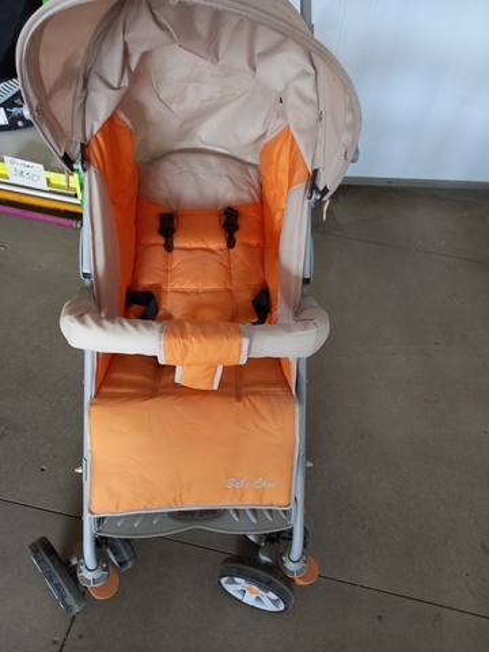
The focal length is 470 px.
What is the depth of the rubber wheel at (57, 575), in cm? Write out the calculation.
Edge pixels: (36, 539), (79, 610)
Real size ≈ 17.4 cm
Apparent size = √((79 − 36)² + (610 − 539)²) = 83 px
Distance = focal length × real size ÷ apparent size = 470 × 17.4 ÷ 83 = 98.5 cm
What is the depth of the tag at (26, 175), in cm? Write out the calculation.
Edge pixels: (4, 156), (47, 189)
Real size ≈ 22.6 cm
Apparent size = √((47 − 4)² + (189 − 156)²) = 54 px
Distance = focal length × real size ÷ apparent size = 470 × 22.6 ÷ 54 = 196.7 cm
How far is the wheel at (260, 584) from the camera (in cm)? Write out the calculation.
Edge pixels: (219, 569), (293, 599)
Real size ≈ 16.9 cm
Apparent size = √((293 − 219)² + (599 − 569)²) = 80 px
Distance = focal length × real size ÷ apparent size = 470 × 16.9 ÷ 80 = 99.3 cm
